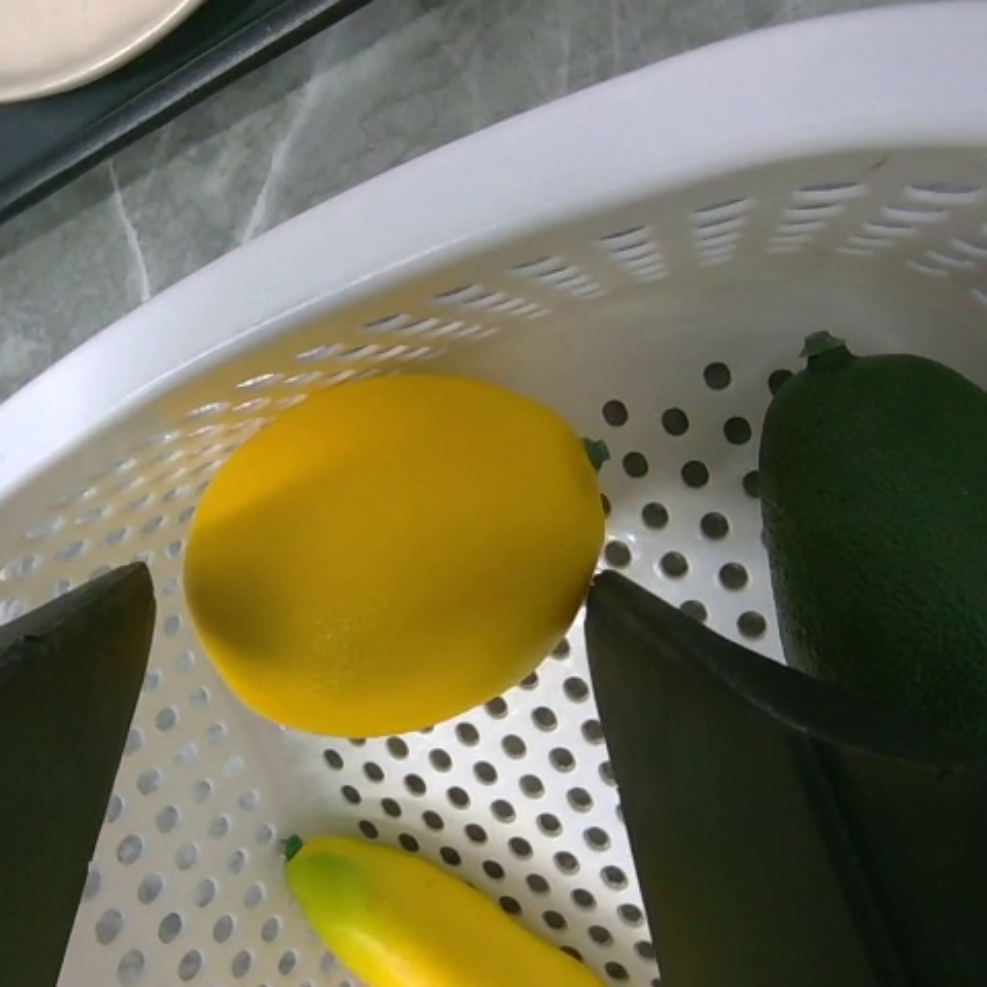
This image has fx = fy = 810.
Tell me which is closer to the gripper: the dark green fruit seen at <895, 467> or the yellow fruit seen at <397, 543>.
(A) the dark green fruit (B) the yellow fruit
B
